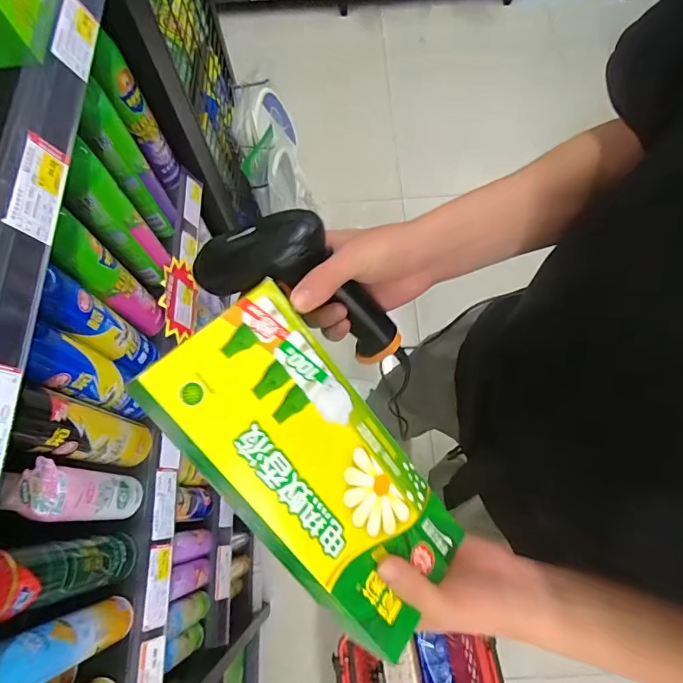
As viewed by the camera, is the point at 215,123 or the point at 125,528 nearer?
the point at 125,528

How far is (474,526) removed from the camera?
55.7 cm

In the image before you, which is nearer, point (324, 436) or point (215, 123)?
point (324, 436)

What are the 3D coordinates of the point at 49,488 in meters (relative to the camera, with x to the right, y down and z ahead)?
(-0.298, 0.150, 0.445)

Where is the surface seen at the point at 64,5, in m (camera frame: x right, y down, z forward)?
(-0.290, -0.351, 0.456)

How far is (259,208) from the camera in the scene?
1124 millimetres

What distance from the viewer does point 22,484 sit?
16.44 inches

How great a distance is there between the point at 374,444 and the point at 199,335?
0.142m

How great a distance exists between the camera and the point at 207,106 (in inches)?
37.40

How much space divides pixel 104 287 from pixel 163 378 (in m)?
0.390

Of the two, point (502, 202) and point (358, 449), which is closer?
point (358, 449)

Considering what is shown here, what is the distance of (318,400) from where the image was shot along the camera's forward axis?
288 mm

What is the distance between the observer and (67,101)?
1.492ft

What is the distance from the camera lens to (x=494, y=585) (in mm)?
319

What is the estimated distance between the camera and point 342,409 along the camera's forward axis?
29.8 centimetres

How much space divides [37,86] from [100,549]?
51.4 centimetres

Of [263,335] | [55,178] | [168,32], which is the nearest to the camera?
[263,335]

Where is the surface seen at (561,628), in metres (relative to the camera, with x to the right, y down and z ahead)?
(0.160, 0.208, 0.316)

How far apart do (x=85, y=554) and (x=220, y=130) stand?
0.910 m

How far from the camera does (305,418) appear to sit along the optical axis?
0.920 ft

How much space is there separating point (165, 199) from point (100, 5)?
0.260 metres

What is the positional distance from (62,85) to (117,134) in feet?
0.455

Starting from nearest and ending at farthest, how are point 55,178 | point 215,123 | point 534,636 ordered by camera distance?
point 534,636 < point 55,178 < point 215,123
